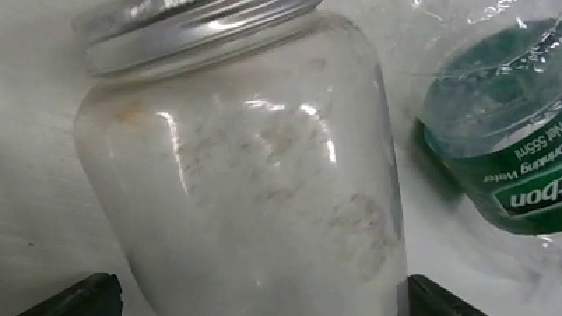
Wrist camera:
**Question:** Which of the green label at [557, 168] or the silver screw lid at [200, 13] could be slid left, as the camera sees it, without getting any closer to the other? Format: JSON
**Answer:** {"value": "the silver screw lid"}

**Question:** Does the green label at [557, 168] sit sideways between the silver screw lid at [200, 13] and the image's right edge? Format: JSON
**Answer:** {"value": "yes"}

**Question:** Advising a photographer using on-camera flash on two matching objects: which risks being underexposed, the silver screw lid at [200, 13] or the green label at [557, 168]? Format: JSON
**Answer:** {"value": "the green label"}

